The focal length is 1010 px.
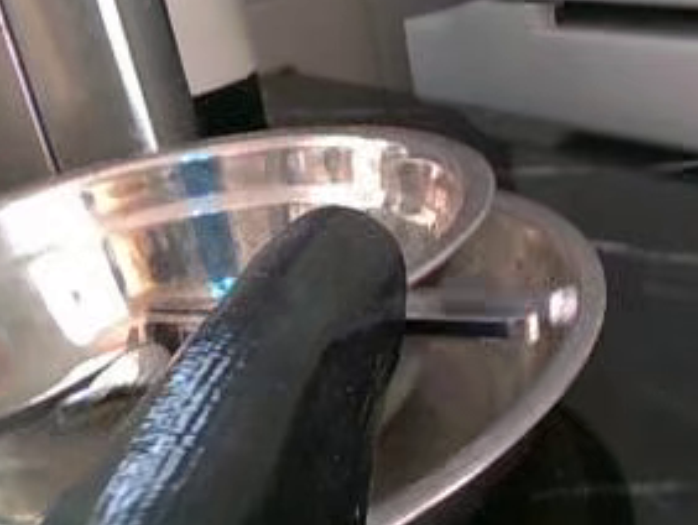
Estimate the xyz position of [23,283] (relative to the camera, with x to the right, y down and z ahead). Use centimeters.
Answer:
(-7.8, 0.5, 25.7)

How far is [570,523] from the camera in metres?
0.197

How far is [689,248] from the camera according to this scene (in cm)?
30.6

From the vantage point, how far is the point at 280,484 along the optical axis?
0.065 m

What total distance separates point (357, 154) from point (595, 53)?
254 millimetres

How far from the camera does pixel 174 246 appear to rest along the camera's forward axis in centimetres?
26.4

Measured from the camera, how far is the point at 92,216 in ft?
0.892

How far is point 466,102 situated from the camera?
57.5 centimetres

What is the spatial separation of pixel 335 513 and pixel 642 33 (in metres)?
0.416

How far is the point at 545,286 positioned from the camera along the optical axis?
0.231 meters

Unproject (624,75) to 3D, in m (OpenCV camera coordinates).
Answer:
(0.131, -0.089, 0.452)

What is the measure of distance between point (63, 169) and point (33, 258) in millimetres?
110

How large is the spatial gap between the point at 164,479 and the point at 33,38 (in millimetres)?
317

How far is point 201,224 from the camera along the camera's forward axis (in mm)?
265

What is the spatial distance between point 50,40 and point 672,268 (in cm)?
22.2

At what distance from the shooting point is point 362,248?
0.301ft

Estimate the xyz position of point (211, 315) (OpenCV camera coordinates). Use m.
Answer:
(-0.010, 0.004, 0.081)
